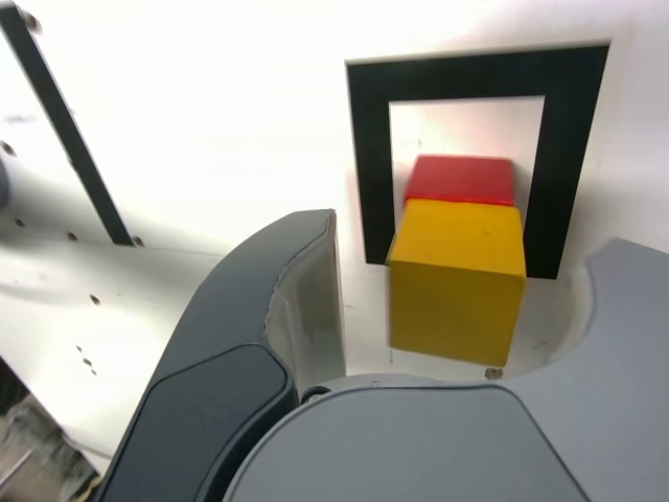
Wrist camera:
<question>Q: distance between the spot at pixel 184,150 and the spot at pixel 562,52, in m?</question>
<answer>0.185 metres</answer>
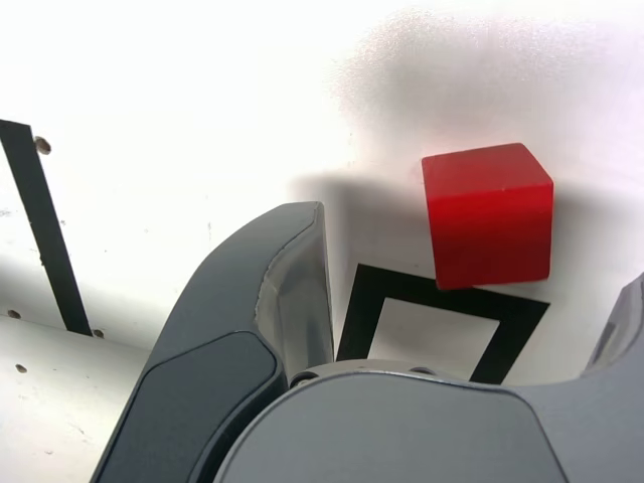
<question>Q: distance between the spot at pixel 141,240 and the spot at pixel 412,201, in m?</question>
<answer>0.148 metres</answer>
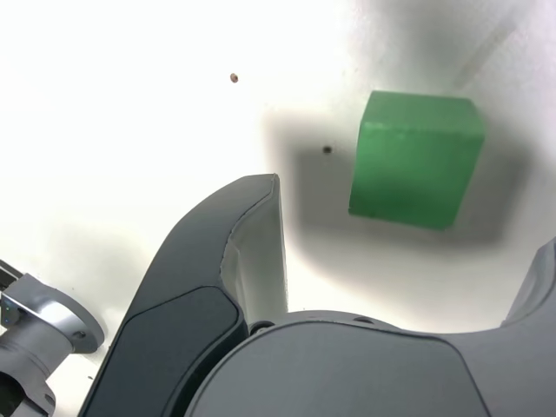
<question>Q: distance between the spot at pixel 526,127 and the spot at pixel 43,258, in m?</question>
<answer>0.396 metres</answer>
